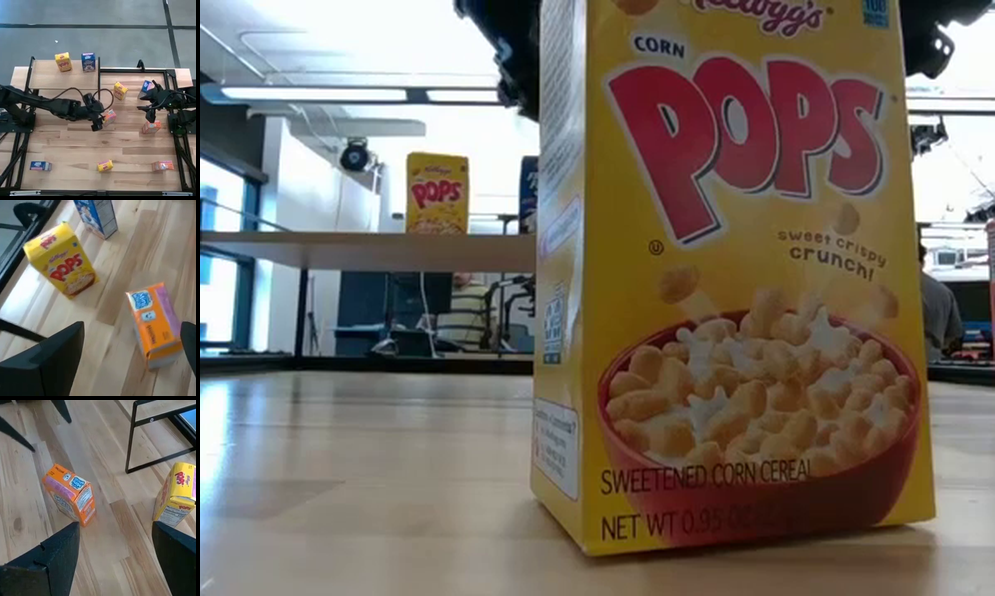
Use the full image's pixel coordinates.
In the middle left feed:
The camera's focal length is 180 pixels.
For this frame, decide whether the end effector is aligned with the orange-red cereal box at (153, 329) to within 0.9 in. no
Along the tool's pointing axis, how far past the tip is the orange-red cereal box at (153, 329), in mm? 47
